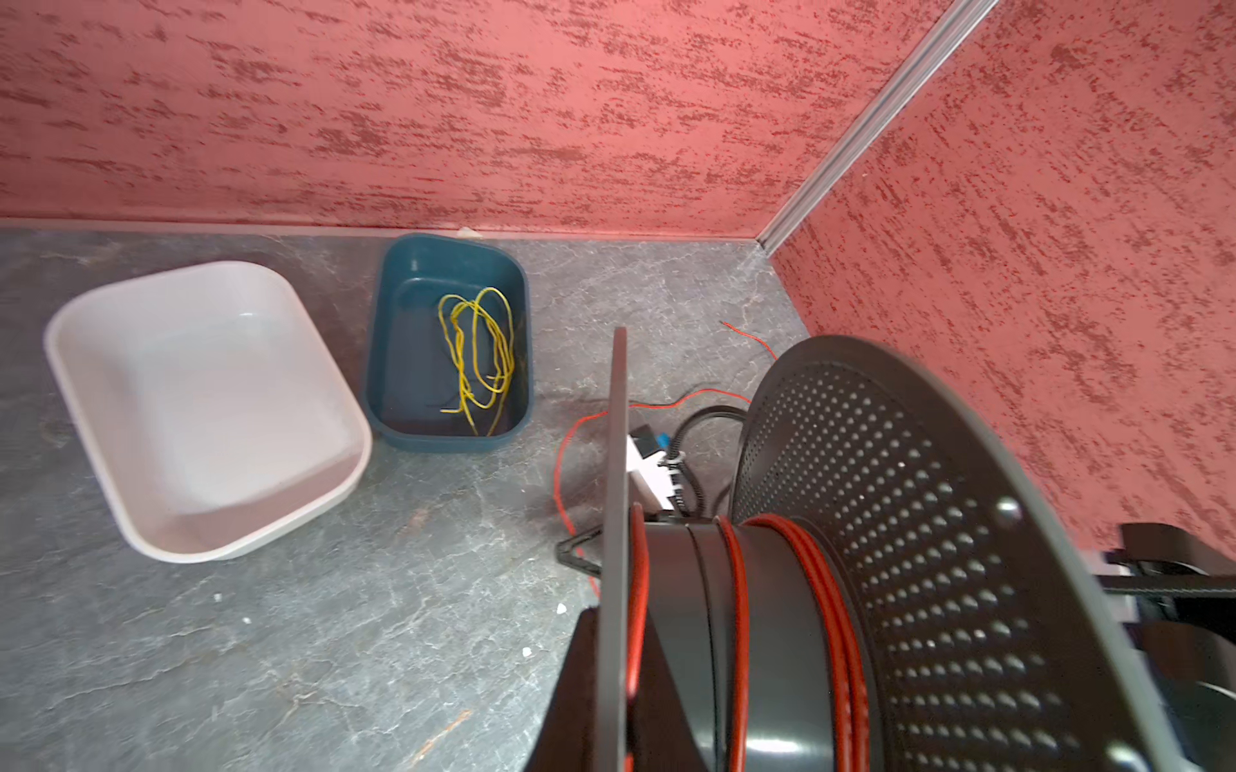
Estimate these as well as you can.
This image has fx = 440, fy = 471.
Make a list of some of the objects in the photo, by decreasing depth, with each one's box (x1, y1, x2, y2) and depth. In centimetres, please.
- yellow wire: [438, 287, 515, 436]; 52.5 cm
- dark blue plastic tray: [362, 235, 533, 452]; 49.2 cm
- white plastic tray: [44, 262, 372, 563]; 40.4 cm
- red wire: [747, 514, 870, 772]; 9.9 cm

